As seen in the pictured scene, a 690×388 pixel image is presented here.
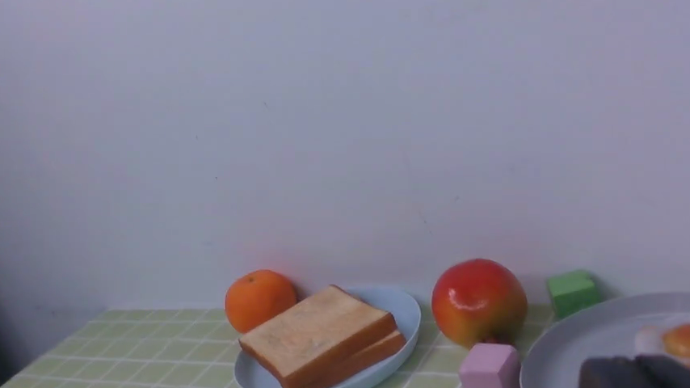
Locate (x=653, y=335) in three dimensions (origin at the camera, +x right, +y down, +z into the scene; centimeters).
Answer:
(23.4, 10.8, 55.7)

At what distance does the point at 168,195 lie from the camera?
0.860m

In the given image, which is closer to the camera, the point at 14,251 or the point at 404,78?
the point at 404,78

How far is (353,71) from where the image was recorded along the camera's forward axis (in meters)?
0.660

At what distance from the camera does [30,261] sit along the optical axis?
1.076 metres

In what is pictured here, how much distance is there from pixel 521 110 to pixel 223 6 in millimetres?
297

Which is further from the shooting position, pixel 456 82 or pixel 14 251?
pixel 14 251

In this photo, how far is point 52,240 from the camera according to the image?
1022 millimetres

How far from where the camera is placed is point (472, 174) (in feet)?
2.122

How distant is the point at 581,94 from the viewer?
0.570 metres

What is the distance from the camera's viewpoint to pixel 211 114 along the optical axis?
76.9 centimetres

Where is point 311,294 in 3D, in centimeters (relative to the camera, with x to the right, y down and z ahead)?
(-3.8, 11.3, 81.6)

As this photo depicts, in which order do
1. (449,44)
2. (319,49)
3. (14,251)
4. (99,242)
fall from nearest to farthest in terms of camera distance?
1. (449,44)
2. (319,49)
3. (99,242)
4. (14,251)

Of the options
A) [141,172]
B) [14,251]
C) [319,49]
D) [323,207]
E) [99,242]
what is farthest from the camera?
[14,251]

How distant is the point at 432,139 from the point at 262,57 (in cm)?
18.3

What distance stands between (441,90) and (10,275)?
803 mm

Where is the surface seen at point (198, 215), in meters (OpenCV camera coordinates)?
(-0.171, 0.025, 0.850)

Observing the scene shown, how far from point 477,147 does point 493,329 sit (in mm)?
155

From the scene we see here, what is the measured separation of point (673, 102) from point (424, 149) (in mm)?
207

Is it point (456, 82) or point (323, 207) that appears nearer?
point (456, 82)

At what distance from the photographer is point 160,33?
0.755 m

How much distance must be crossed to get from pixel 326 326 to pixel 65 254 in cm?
51.0

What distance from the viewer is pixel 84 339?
3.180 ft
